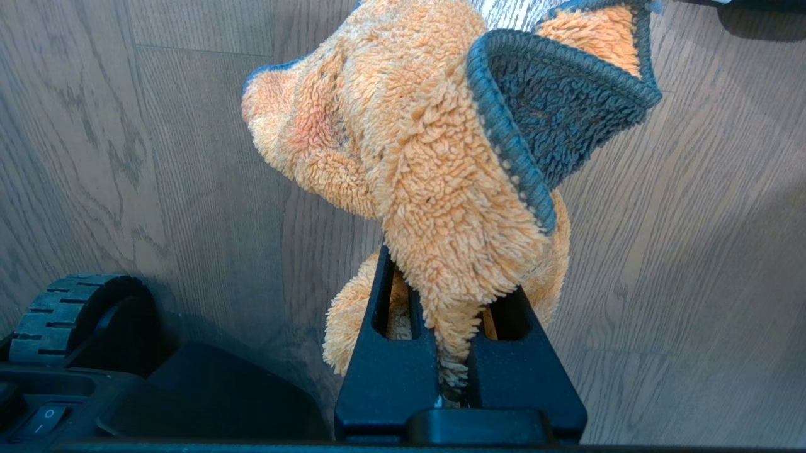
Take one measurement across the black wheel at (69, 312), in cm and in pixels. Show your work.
True span ≈ 6.1 cm
Edge pixels: (51, 285), (87, 337)
Span in pixels = √((87 - 51)² + (337 - 285)²) = 63 px
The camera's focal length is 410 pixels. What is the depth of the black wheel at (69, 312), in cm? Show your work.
Distance from the camera = focal length × true span / span in pixels = 410 × 6.1 / 63 = 39.7 cm
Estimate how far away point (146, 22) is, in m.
0.359
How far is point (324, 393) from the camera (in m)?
0.533
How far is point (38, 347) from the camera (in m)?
0.351
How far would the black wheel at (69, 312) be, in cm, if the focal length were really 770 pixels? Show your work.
Distance from the camera = focal length × true span / span in pixels = 770 × 6.1 / 63 = 74.6 cm
